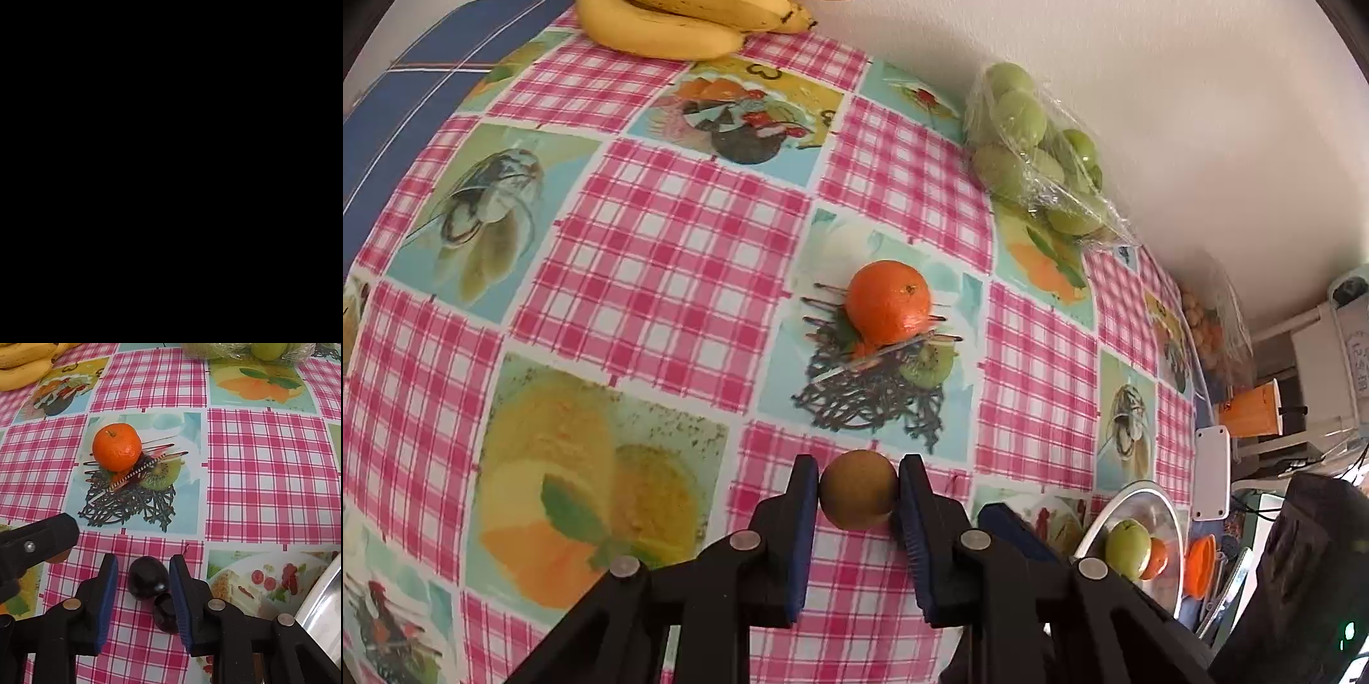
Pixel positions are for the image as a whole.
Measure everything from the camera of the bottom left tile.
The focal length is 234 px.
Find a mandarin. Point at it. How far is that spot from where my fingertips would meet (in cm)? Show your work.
Where the fingertips would meet: at (142, 563), depth ~ 12.9 cm
Mandarin: at (117, 447), depth ~ 17.5 cm
Ahead = object depth - fingertip depth = 17.5 - 12.9 = 4.6 cm
Right of the fingertips ~ -1.9 cm
Down from the fingertips ~ -7.6 cm
Distance = sqrt(ahead**2 + right**2 + down**2) = sqrt(4.6**2 + (-1.9)**2 + (-7.6)**2) = 9.1 cm
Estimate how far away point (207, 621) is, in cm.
7.2
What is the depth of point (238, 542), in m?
0.15
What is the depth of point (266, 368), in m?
0.21
